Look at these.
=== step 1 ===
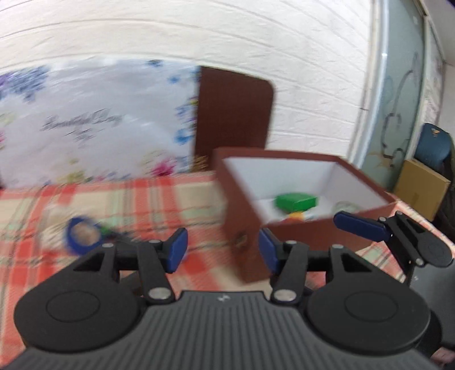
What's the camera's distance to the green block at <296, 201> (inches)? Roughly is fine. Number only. 14
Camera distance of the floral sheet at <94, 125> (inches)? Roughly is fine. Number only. 13
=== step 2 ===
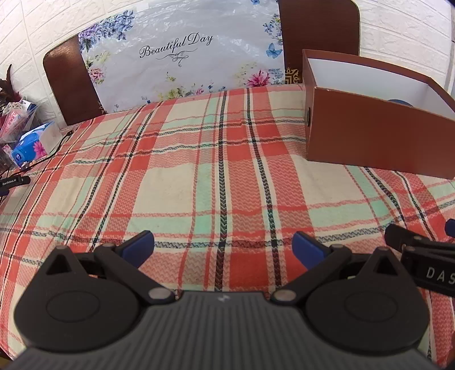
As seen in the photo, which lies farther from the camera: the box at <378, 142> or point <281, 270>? box at <378, 142>
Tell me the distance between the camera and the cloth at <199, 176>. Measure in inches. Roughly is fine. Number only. 10
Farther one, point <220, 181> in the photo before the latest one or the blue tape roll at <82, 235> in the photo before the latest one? point <220, 181> in the photo before the latest one
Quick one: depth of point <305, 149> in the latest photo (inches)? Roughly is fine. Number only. 11
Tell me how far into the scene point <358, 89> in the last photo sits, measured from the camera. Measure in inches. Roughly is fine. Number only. 12
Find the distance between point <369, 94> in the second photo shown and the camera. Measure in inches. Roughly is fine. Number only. 12
